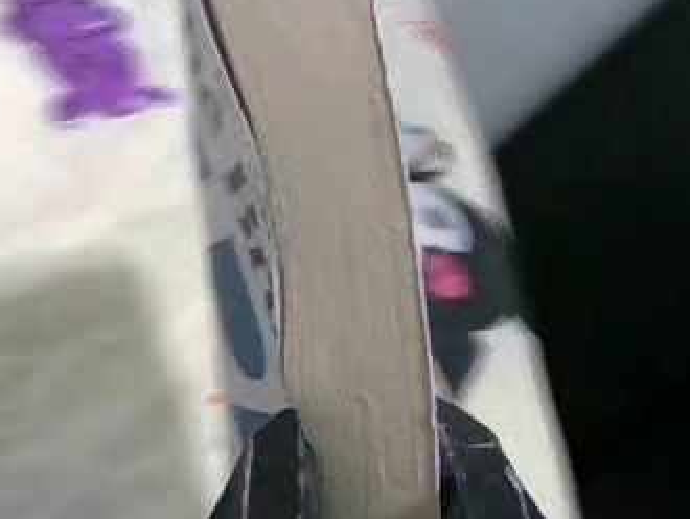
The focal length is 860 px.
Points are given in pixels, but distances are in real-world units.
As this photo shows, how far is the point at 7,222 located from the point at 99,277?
0.049 metres

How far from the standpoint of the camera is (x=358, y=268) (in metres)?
0.085

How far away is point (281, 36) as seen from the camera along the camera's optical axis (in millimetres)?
91

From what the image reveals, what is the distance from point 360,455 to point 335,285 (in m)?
0.017

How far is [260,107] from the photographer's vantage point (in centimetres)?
9.4

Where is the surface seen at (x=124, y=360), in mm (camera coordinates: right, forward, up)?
(-102, 391, -47)

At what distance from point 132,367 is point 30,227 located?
0.083 metres

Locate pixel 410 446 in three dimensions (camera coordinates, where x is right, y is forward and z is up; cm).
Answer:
(0.6, 8.0, -1.8)

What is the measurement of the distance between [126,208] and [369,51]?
0.375 meters

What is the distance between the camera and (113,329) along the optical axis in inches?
15.63

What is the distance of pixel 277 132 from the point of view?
0.304 ft

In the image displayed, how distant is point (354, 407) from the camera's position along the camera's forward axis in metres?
0.085

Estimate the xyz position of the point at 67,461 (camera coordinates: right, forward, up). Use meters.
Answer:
(-0.118, 0.354, -0.086)

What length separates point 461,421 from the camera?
88 mm

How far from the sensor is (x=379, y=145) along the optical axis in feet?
0.272

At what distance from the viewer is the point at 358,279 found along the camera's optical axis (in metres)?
0.085
